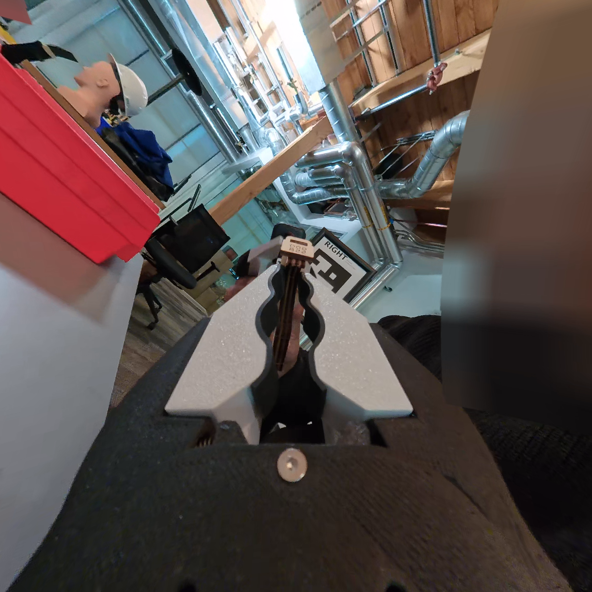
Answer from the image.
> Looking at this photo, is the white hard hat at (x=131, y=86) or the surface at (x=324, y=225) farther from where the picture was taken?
Farther: the surface at (x=324, y=225)
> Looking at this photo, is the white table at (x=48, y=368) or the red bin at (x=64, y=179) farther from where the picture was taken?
Farther: the red bin
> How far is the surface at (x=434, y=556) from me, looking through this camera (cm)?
Close to 4.0 cm.
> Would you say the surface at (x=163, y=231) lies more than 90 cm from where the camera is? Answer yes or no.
yes
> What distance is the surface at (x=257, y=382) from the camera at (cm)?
Close to 7.1 cm.
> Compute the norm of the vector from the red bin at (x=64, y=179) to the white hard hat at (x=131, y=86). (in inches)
Roughly 62.3 in.
